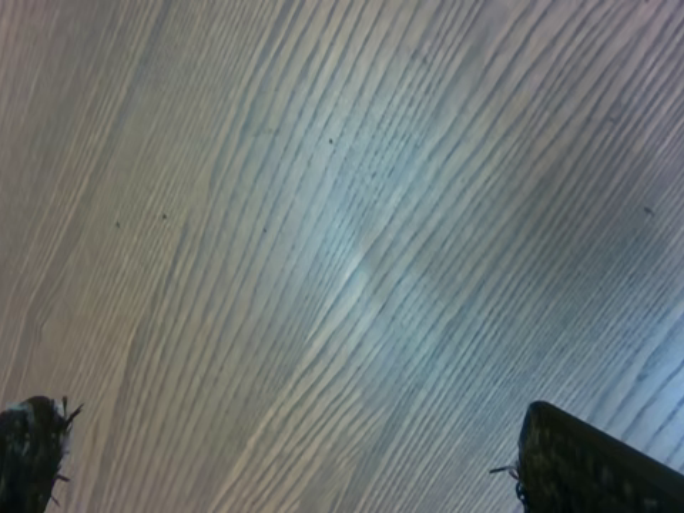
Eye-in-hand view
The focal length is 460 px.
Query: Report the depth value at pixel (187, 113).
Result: 31.5 centimeters
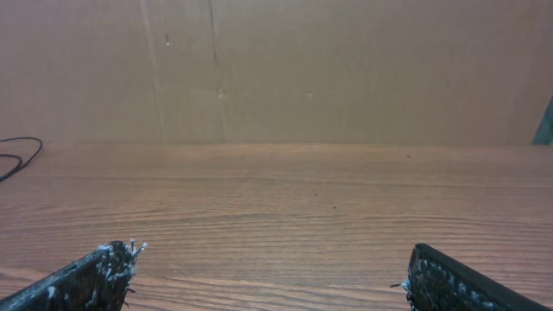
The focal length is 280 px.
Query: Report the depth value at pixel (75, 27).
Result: 57.6 centimeters
